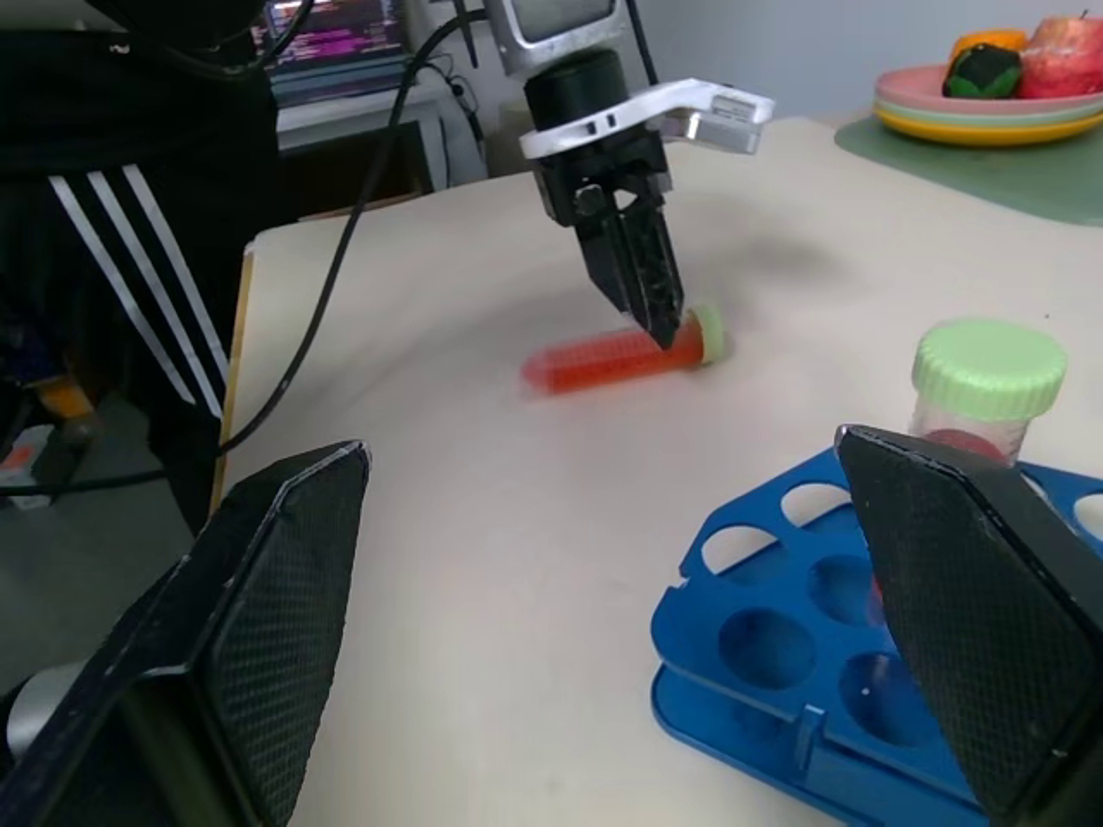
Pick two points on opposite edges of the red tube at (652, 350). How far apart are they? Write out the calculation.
Real size ~ 10.7 cm
Endpoints: (528, 384), (723, 331)
Size in the image = sqrt((723 - 528)**2 + (384 - 331)**2) = 202 px
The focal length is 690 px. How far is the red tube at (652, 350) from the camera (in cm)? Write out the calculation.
Depth = focal length * real size / size in the image = 690 * 10.7 / 202 = 36.5 cm
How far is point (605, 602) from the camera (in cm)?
26.9
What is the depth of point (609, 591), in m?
0.272
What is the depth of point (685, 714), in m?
0.224
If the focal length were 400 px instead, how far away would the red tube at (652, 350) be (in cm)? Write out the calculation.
Depth = focal length * real size / size in the image = 400 * 10.7 / 202 = 21.2 cm
